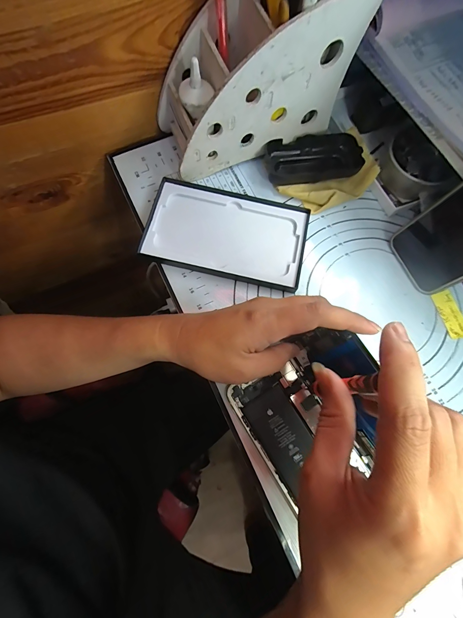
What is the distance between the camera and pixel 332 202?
0.321 m

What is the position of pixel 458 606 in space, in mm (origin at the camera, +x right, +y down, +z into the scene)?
(189, 247, 234)

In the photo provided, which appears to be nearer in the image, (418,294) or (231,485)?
(418,294)

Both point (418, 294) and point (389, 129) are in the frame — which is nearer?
point (418, 294)

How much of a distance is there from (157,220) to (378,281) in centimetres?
25.0

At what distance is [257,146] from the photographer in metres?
0.319

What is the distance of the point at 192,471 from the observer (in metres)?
0.554

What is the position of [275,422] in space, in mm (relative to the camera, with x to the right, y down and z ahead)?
(40, 104, 259)

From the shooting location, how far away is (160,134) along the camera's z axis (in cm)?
33.7

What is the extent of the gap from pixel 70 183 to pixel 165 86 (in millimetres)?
165

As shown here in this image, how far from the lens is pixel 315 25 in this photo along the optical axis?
0.730 feet

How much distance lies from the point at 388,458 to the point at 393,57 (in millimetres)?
335

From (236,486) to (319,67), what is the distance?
98.3 centimetres

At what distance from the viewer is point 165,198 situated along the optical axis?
314 millimetres

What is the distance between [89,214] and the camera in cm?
41.0

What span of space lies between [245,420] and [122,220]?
0.362m

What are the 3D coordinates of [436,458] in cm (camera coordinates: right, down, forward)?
(9.7, 7.1, 13.4)

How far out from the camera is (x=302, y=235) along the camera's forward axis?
0.310 metres

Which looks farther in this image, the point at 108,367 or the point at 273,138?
the point at 273,138

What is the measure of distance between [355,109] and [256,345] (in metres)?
0.343

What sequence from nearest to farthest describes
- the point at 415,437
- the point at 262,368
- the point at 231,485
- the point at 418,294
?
the point at 415,437 < the point at 262,368 < the point at 418,294 < the point at 231,485

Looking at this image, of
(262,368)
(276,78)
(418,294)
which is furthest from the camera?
(418,294)

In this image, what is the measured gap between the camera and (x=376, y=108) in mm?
332
